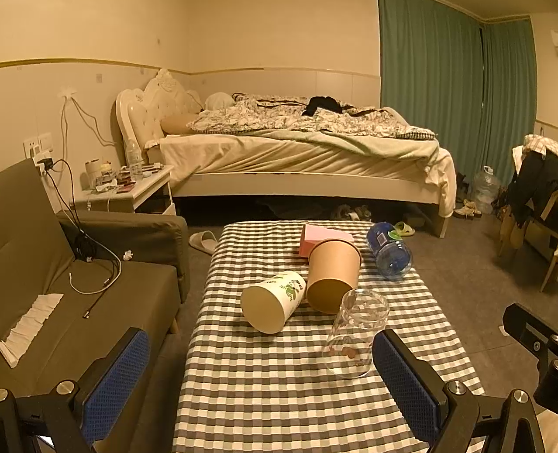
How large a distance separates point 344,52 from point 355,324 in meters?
3.04

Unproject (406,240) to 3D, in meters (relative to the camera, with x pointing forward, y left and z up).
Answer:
(1.635, -0.842, -0.077)

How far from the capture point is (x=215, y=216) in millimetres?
1836

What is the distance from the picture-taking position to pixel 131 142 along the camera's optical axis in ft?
4.43

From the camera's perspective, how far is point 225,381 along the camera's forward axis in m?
0.28

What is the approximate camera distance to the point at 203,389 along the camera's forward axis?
0.26 metres

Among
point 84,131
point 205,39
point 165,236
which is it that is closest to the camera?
point 165,236

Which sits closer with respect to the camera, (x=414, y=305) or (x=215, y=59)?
(x=414, y=305)

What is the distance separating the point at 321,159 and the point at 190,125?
846 mm

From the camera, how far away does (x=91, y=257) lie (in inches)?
32.76

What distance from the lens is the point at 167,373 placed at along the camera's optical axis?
0.75m

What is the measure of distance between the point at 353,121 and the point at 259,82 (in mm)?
1406

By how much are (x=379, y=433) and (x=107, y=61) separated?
188.5 centimetres

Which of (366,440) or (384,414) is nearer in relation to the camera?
(366,440)

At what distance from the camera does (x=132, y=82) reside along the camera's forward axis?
4.771ft

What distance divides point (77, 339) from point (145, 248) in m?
0.40

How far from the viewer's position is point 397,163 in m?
1.48

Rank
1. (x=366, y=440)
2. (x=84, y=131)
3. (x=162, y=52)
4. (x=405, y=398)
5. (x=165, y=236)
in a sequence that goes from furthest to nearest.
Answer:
1. (x=162, y=52)
2. (x=84, y=131)
3. (x=165, y=236)
4. (x=366, y=440)
5. (x=405, y=398)

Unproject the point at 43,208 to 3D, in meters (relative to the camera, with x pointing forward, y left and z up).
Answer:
(0.699, 0.848, 0.093)

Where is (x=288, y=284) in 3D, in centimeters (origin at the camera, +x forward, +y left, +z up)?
(35.8, -1.3, -7.8)

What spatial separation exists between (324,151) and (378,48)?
6.726 feet

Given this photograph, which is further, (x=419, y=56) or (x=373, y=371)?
(x=419, y=56)

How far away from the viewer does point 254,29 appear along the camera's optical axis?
2316mm
